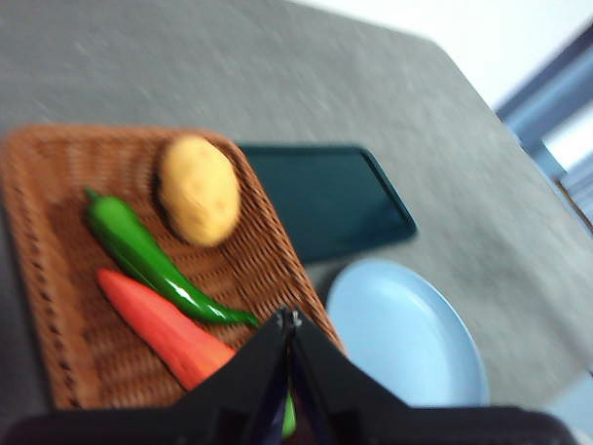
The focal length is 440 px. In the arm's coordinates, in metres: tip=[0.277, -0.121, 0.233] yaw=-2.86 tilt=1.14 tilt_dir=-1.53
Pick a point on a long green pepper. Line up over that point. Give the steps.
Long green pepper: pixel (149, 263)
Going straight down, the gripper lands: below the image
Error right in the image ~ -0.026 m
Error up in the image ~ 0.134 m
Image right, in the arm's axes = (cos(yaw), sin(yaw)) = (cos(-2.86), sin(-2.86)) = (-0.961, -0.278)
Image up, in the arm's axes = (-sin(yaw), cos(yaw)) = (0.278, -0.961)
Move = error right * image right + error up * image up = -0.026 * (-0.961, -0.278) + 0.134 * (0.278, -0.961) = (0.062, -0.122) m
Goal = tip + move = (0.277, -0.121) + (0.062, -0.122) = (0.339, -0.243) m
Length of the move = sqrt(0.062**2 + (-0.122)**2) = 0.137 m
Lined up before the move (within 0.02 m)? 0.137 >= 0.02, so no
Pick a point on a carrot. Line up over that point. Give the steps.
Carrot: pixel (168, 331)
Going straight down, the gripper lands: below the image
Error right in the image ~ -0.002 m
Error up in the image ~ 0.083 m
Image right, in the arm's axes = (cos(yaw), sin(yaw)) = (cos(-2.86), sin(-2.86)) = (-0.961, -0.278)
Image up, in the arm's axes = (-sin(yaw), cos(yaw)) = (0.278, -0.961)
Move = error right * image right + error up * image up = -0.002 * (-0.961, -0.278) + 0.083 * (0.278, -0.961) = (0.025, -0.079) m
Goal = tip + move = (0.277, -0.121) + (0.025, -0.079) = (0.302, -0.200) m
Length of the move = sqrt(0.025**2 + (-0.079)**2) = 0.083 m
Lined up before the move (within 0.02 m)? 0.083 >= 0.02, so no
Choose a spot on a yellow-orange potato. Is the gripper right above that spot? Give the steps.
Yellow-orange potato: pixel (199, 188)
Going straight down, the gripper lands: below the image
Error right in the image ~ -0.007 m
Error up in the image ~ 0.192 m
Image right, in the arm's axes = (cos(yaw), sin(yaw)) = (cos(-2.86), sin(-2.86)) = (-0.961, -0.278)
Image up, in the arm's axes = (-sin(yaw), cos(yaw)) = (0.278, -0.961)
Move = error right * image right + error up * image up = -0.007 * (-0.961, -0.278) + 0.192 * (0.278, -0.961) = (0.060, -0.183) m
Goal = tip + move = (0.277, -0.121) + (0.060, -0.183) = (0.337, -0.304) m
Length of the move = sqrt(0.060**2 + (-0.183)**2) = 0.193 m
Lined up (within 0.02 m)? 0.193 >= 0.02, so no
